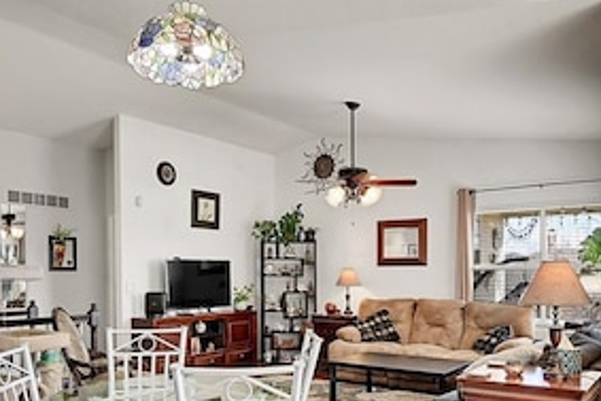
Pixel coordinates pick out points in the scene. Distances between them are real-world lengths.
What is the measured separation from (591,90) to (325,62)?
6.40 feet

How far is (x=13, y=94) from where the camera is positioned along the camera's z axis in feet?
18.6

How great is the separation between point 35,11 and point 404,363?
3.99 meters

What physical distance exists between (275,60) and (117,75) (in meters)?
1.78

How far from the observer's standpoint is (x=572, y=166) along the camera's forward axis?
6728 millimetres

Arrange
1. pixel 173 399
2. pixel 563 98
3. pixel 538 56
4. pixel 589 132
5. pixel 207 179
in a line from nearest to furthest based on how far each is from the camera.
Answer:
pixel 173 399, pixel 538 56, pixel 563 98, pixel 589 132, pixel 207 179

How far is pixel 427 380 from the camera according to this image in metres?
5.90

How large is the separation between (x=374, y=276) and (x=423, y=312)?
39.6 inches

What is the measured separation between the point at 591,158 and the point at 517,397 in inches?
179

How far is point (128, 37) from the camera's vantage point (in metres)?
4.05

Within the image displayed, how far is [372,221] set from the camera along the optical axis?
7.91 meters

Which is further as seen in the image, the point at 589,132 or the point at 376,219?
the point at 376,219

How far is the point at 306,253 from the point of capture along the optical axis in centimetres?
826

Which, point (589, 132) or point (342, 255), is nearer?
point (589, 132)

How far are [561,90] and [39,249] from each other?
5281 millimetres

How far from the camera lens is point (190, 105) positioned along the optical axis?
6.58 m

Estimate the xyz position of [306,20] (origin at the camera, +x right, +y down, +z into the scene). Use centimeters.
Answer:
(4, -97, 354)

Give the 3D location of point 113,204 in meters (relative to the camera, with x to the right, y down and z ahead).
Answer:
(-2.14, 0.09, 7.15)

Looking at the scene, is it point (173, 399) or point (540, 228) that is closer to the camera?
point (173, 399)

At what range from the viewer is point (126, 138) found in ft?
21.4

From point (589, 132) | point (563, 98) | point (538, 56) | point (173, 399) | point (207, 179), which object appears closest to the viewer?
point (173, 399)

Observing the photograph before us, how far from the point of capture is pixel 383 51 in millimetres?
4193

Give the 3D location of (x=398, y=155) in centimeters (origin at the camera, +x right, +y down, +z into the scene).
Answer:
(123, -52, 778)
